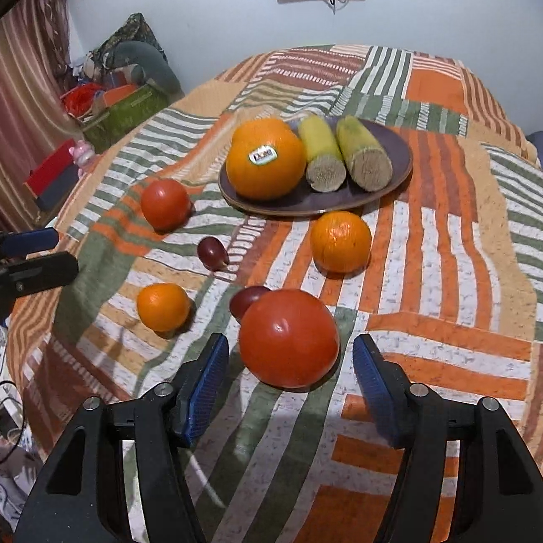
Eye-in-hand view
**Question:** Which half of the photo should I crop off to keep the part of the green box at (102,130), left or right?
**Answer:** right

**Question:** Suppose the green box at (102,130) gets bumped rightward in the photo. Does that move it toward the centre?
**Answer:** yes

